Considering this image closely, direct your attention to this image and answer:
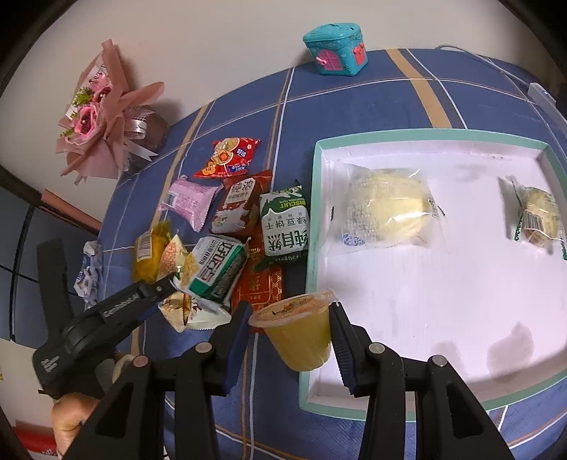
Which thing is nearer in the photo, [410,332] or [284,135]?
[410,332]

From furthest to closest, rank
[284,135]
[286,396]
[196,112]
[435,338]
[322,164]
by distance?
[196,112]
[284,135]
[322,164]
[286,396]
[435,338]

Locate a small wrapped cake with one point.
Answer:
(540, 216)

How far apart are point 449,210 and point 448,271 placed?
53mm

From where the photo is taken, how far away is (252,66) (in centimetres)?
33.5

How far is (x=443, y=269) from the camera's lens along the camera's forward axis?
0.137 meters

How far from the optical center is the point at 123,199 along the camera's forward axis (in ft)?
1.524

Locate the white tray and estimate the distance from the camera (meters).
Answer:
(314, 226), 0.165 meters

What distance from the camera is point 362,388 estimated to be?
63 mm

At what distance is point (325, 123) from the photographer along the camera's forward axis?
0.233m

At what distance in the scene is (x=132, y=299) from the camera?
0.124 m

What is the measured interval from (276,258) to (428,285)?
0.123 m

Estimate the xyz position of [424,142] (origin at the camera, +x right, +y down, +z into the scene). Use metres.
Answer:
(0.130, -0.101, 0.159)

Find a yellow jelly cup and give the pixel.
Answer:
[299, 329]

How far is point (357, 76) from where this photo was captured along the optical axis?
0.807 feet

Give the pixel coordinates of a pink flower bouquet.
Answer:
(103, 117)

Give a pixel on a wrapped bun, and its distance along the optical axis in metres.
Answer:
[388, 207], 0.133 metres

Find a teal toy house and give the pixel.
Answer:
(337, 50)

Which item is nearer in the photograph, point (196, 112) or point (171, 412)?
point (171, 412)

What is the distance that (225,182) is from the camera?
242 millimetres

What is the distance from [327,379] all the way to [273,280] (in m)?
0.096

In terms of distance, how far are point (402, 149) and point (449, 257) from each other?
0.110 metres

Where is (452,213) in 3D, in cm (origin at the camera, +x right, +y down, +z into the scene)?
(13.9, -3.0, 14.5)
